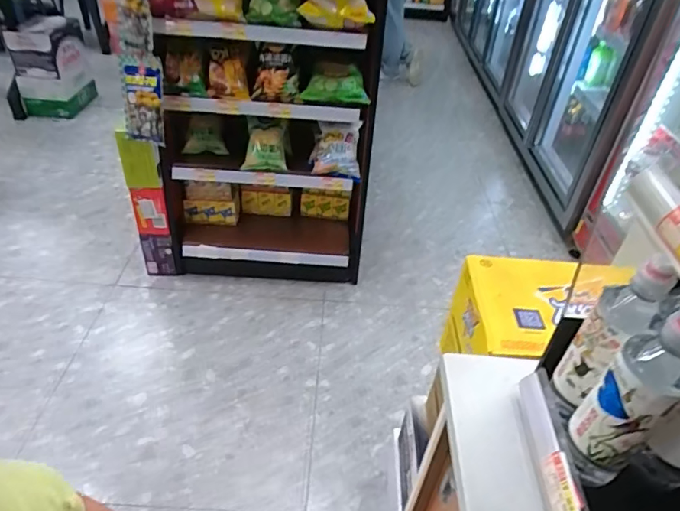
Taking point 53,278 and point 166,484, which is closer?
point 166,484

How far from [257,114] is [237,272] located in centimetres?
64.1

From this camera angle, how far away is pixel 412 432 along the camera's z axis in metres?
1.066

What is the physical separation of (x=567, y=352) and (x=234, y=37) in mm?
1416

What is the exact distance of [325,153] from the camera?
172.8cm

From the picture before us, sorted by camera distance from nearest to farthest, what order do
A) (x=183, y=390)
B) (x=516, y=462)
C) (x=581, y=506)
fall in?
(x=581, y=506), (x=516, y=462), (x=183, y=390)

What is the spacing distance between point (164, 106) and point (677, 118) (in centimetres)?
192.4

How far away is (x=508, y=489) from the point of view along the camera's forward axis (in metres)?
0.534

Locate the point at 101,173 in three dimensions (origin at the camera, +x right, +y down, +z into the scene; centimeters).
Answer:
(-123.9, -42.6, 256.6)

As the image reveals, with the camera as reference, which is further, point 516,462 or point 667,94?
point 667,94

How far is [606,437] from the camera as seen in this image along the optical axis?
0.470 m

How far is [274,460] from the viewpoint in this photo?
1.386 metres

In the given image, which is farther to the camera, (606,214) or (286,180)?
(606,214)

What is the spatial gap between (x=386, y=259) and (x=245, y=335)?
72.4cm

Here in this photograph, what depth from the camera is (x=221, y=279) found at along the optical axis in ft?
6.393

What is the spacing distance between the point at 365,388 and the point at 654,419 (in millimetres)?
1208

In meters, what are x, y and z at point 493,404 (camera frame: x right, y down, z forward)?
(0.190, 0.183, 0.610)

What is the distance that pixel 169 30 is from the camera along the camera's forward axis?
59.26 inches

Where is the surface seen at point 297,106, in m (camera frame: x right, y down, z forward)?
(-0.138, -0.483, 1.608)

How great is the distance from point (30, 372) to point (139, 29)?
3.745ft

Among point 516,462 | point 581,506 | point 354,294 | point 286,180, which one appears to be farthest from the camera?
point 354,294

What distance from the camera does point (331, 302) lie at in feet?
6.301

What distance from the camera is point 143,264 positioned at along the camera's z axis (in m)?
2.006
